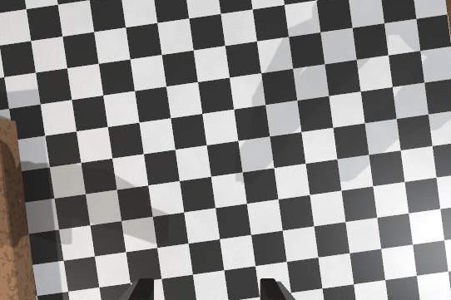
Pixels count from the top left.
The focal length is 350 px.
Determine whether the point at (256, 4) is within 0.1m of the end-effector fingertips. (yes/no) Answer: no
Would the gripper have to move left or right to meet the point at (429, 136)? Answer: right
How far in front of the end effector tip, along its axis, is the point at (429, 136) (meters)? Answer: about 0.059m
